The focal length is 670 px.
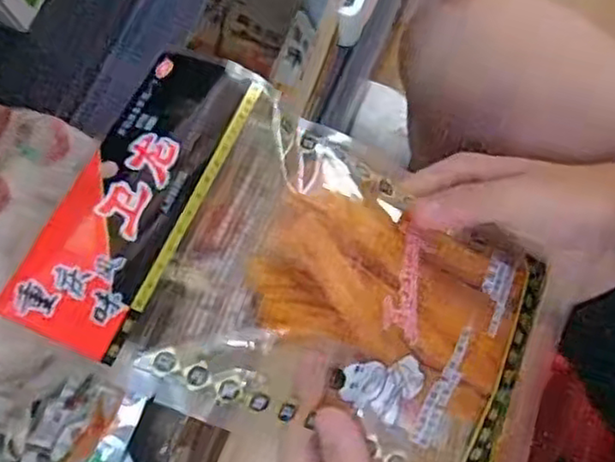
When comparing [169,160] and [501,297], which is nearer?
[169,160]

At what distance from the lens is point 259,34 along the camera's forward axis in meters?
0.769

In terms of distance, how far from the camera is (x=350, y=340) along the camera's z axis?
295 millimetres

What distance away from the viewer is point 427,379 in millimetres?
308

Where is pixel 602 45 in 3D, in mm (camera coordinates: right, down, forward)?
(190, -119, 420)

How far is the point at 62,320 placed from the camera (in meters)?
0.255

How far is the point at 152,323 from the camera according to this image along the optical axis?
27.3cm

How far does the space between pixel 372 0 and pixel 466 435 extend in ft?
1.940

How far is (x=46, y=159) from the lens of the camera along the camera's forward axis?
0.346 meters

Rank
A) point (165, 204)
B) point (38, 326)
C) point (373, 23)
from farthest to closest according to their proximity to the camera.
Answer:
point (373, 23), point (165, 204), point (38, 326)

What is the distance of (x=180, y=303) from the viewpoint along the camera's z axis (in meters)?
0.279

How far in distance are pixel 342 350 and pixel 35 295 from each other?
0.125 metres

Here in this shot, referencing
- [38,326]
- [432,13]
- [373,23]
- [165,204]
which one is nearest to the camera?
[38,326]

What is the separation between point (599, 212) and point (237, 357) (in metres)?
0.182

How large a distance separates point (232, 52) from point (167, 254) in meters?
0.487

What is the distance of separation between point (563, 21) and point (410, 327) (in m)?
0.240

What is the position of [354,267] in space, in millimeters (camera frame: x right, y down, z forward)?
(21, 16, 298)

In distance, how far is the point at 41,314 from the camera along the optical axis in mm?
251

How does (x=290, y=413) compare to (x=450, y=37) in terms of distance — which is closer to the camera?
(x=290, y=413)

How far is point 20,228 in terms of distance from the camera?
338 mm

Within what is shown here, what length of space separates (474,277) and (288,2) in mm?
489

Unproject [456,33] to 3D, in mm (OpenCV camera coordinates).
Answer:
(96, -127, 423)

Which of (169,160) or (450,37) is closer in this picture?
(169,160)
